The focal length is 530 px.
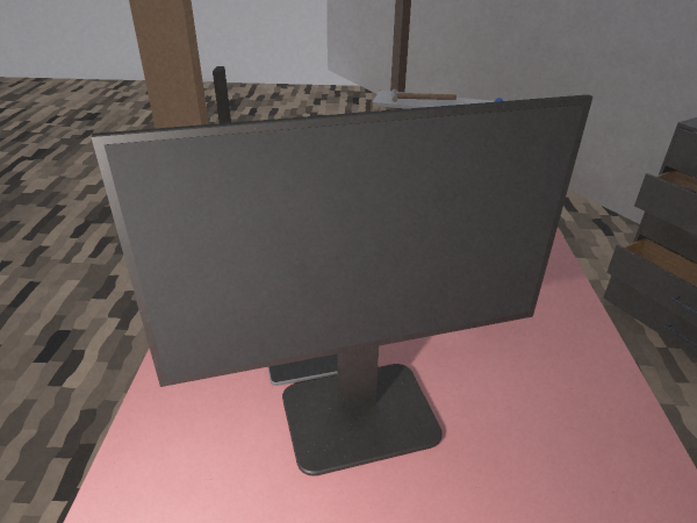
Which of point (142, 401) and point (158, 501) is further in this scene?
point (142, 401)

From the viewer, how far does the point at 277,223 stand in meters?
0.59

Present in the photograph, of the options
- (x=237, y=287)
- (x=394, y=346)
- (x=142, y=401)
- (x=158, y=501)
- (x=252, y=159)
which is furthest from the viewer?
(x=394, y=346)

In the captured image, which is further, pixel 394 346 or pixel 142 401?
pixel 394 346

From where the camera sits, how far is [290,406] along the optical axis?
2.701 feet

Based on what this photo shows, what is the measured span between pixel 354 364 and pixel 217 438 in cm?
23.4

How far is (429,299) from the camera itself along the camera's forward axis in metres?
0.72

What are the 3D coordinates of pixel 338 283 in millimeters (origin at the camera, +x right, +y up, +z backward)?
(-12, -27, -658)

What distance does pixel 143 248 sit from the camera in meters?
0.56

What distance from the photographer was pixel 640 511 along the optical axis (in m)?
0.69

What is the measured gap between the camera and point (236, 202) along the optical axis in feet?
1.84

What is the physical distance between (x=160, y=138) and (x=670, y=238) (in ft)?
7.46

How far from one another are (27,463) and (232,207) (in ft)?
5.37

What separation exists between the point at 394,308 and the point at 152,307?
30.3 cm

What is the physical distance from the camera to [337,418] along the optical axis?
2.637ft

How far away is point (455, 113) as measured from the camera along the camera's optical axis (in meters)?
0.57

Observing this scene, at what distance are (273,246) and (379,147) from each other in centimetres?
16.3

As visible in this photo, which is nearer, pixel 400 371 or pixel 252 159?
pixel 252 159

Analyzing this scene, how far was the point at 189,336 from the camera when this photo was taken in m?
0.64

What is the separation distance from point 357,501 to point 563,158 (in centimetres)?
51.6

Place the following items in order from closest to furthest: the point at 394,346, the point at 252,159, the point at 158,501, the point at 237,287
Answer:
1. the point at 252,159
2. the point at 237,287
3. the point at 158,501
4. the point at 394,346

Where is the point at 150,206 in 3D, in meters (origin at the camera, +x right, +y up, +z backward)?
(-0.201, 0.056, -0.538)

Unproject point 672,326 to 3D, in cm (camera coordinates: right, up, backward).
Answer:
(134.4, -26.8, -218.0)
